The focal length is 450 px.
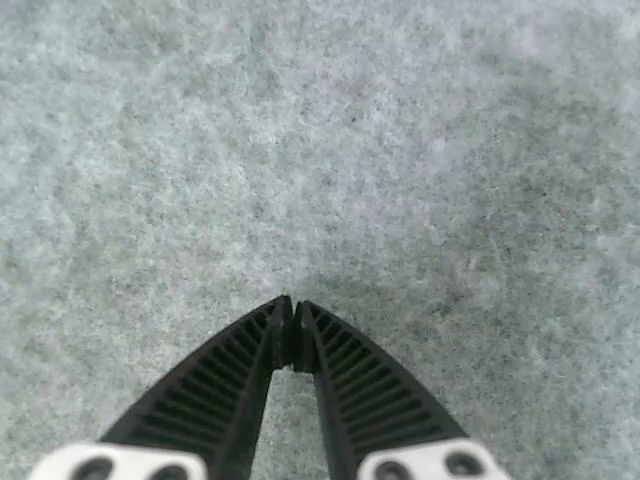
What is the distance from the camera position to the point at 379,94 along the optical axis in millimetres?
146

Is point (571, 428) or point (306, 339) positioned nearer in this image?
point (306, 339)

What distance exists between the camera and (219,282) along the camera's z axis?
5.40 inches

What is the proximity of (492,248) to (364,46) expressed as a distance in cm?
7.7

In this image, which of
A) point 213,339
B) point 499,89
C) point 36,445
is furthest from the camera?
point 499,89

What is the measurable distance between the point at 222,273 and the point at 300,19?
0.278 ft

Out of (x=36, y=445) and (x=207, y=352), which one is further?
(x=36, y=445)

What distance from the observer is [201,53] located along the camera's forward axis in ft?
0.469

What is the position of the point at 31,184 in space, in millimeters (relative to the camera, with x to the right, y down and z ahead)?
(-84, -15, 136)

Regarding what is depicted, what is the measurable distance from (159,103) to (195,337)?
72 millimetres

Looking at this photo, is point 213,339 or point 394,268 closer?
point 213,339

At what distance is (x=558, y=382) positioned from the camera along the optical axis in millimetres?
142

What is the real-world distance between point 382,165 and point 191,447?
97 millimetres

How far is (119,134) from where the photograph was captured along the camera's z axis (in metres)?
0.139

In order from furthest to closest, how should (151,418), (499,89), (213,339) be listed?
(499,89), (213,339), (151,418)

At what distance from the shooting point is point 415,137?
146 mm

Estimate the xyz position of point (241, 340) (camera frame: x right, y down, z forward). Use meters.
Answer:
(-0.017, 0.025, 0.108)

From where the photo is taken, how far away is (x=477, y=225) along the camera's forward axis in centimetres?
14.4

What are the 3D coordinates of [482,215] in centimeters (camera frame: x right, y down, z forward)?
(5.3, -0.6, 14.5)

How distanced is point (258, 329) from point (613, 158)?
128 mm

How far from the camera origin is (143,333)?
134 millimetres

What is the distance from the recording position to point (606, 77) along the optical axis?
152 millimetres

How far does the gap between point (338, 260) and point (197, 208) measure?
46 millimetres
